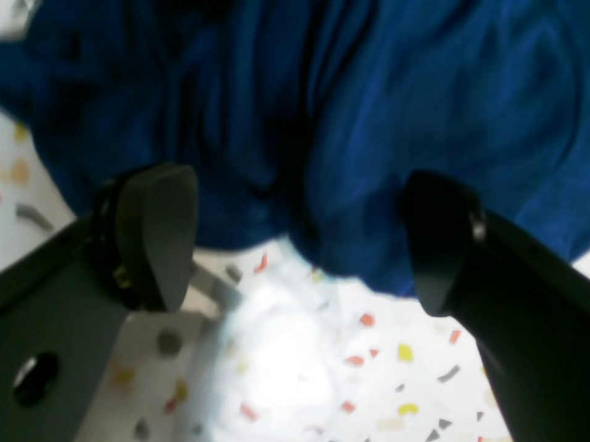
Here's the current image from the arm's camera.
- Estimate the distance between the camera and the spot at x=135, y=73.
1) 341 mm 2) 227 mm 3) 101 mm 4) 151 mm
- 4)
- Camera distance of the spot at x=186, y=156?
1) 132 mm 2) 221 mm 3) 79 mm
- 1)
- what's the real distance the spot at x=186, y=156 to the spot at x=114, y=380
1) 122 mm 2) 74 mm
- 1)
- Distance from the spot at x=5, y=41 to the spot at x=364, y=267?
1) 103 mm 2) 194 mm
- 2)
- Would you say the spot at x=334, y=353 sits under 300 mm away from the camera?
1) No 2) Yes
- 2)
